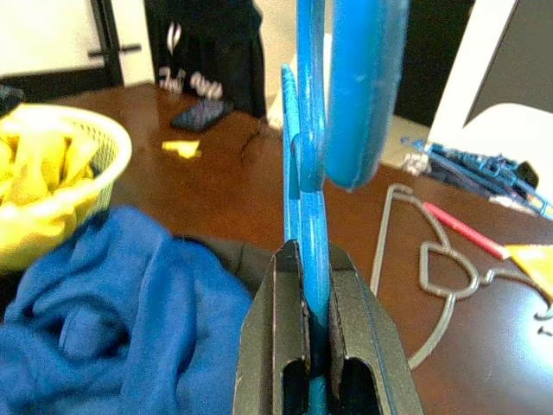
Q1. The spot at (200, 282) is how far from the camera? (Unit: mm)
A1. 230 mm

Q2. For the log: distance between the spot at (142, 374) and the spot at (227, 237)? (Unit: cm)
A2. 27.7 cm

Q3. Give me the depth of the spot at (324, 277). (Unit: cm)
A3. 7.8 cm

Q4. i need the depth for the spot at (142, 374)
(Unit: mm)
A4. 169 mm

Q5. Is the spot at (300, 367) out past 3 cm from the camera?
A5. yes

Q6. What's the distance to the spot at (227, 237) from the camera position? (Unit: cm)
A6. 44.3 cm

